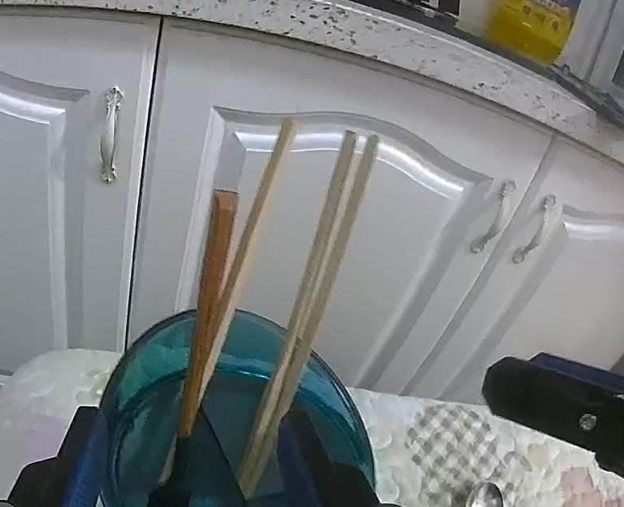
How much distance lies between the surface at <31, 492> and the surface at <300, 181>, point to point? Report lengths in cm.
47.7 cm
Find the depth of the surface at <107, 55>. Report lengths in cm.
41.3 cm
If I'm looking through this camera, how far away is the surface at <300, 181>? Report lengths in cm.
53.1 cm
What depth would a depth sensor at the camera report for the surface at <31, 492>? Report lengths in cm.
7.2 cm
